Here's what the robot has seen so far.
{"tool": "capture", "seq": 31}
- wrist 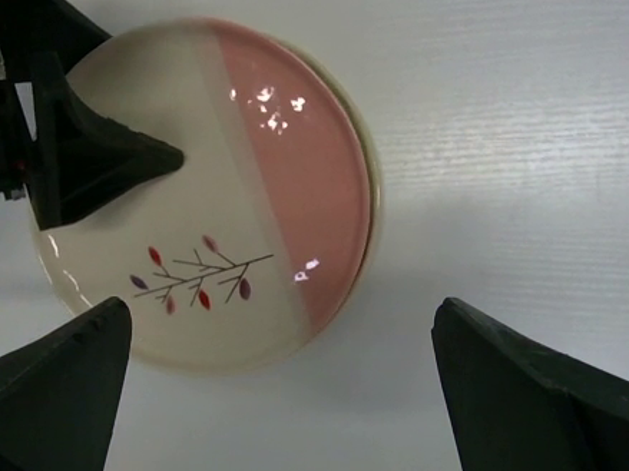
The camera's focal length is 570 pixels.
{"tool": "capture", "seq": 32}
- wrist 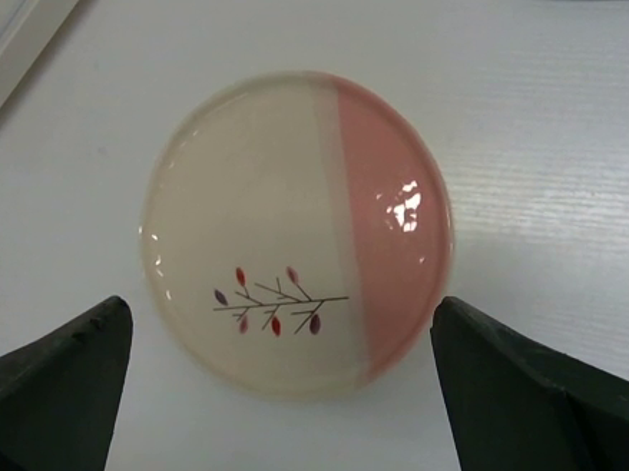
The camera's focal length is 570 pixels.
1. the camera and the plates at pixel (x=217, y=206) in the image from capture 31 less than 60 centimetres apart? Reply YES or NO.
YES
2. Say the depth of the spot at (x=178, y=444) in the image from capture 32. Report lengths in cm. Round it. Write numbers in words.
forty centimetres
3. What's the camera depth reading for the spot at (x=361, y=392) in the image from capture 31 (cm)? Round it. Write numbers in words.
thirty-four centimetres
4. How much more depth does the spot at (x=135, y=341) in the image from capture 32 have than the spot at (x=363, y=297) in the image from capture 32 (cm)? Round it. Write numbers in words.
six centimetres
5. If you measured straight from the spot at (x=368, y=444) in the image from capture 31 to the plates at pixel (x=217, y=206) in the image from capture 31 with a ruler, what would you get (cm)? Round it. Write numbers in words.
seventeen centimetres
